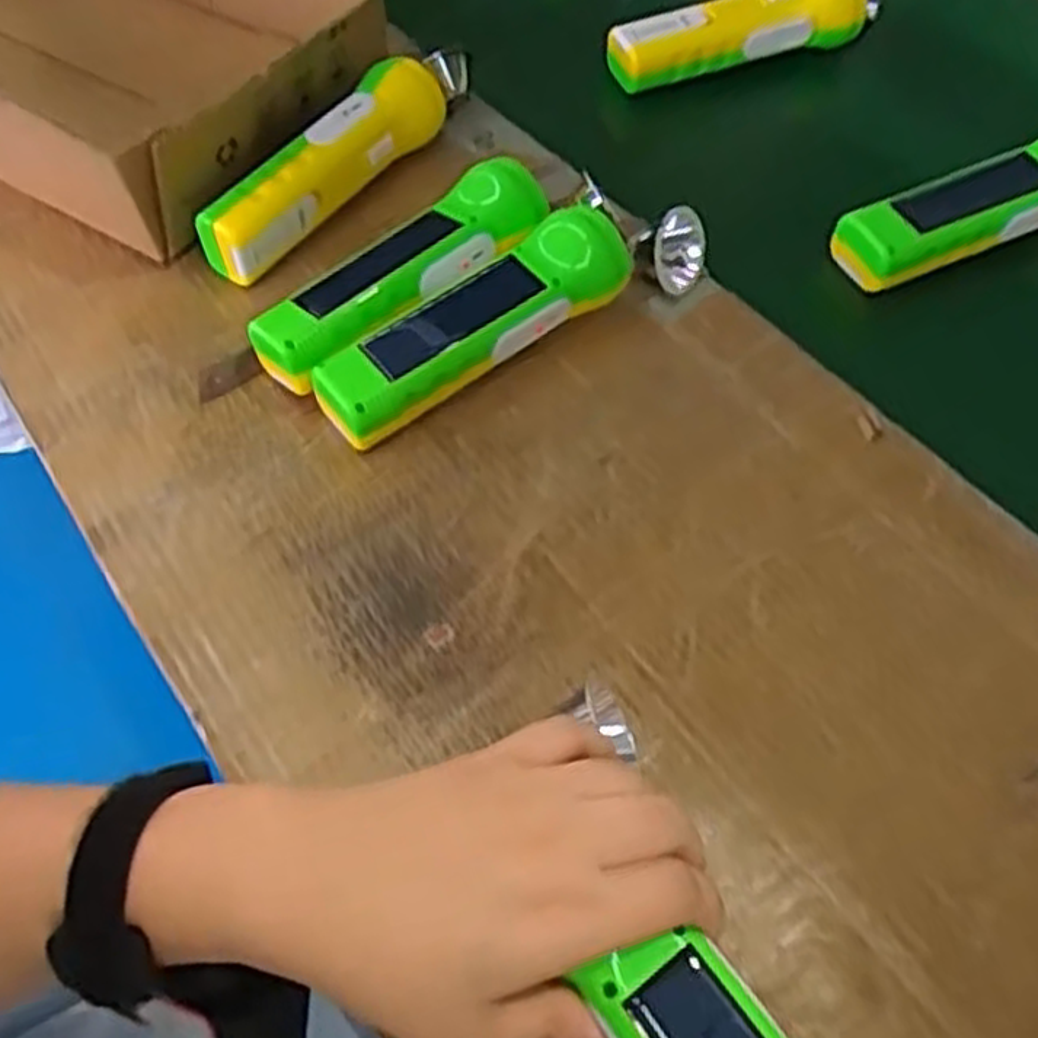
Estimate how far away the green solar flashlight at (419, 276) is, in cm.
51.5
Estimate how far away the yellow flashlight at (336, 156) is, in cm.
56.4
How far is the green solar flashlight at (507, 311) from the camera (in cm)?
50.2
